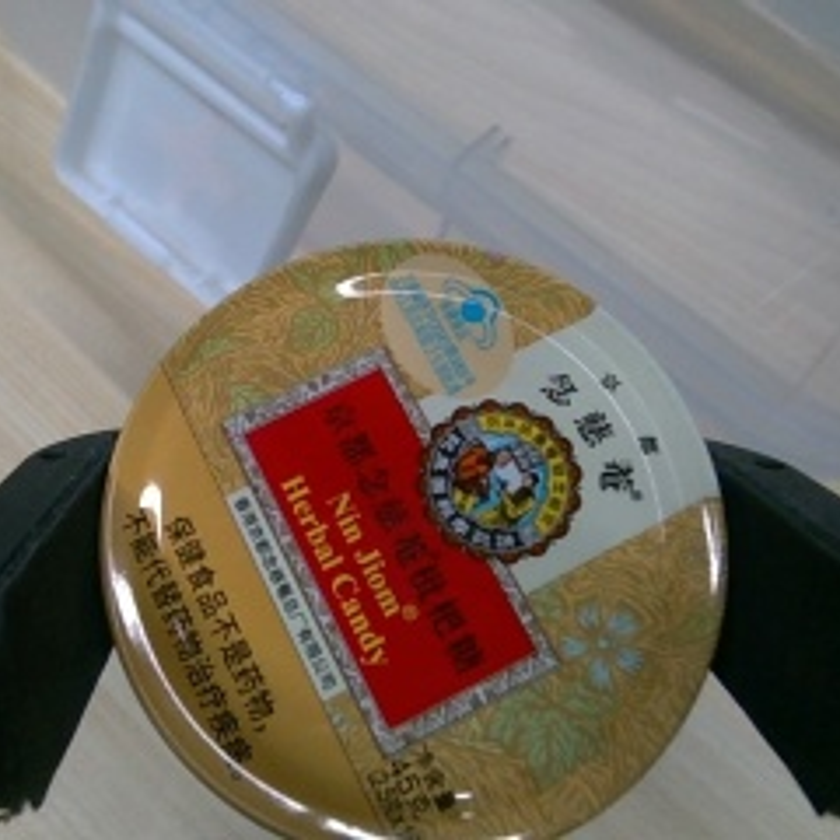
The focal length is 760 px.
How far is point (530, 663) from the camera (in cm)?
7.5
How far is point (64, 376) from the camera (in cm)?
23.2
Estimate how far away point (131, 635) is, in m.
0.077
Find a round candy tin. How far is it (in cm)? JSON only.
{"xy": [418, 530], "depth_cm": 7.8}
